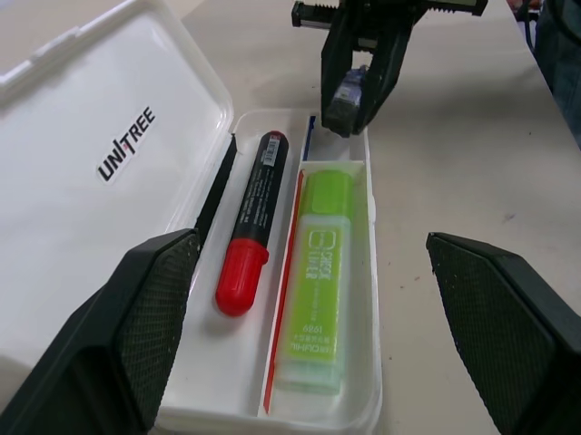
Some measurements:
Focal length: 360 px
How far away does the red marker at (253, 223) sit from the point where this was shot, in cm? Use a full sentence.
The red marker at (253, 223) lies at roughly 17.4 cm from the camera.
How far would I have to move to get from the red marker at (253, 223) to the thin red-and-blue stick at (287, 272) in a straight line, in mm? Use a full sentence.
Between the red marker at (253, 223) and the thin red-and-blue stick at (287, 272), the distance is 31 mm.
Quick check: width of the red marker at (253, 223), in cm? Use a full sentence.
The red marker at (253, 223) measures 1.7 cm across.
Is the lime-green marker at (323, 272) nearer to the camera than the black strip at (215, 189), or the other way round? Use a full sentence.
Depth-wise, of the black strip at (215, 189) and the lime-green marker at (323, 272), the nearer is the lime-green marker.
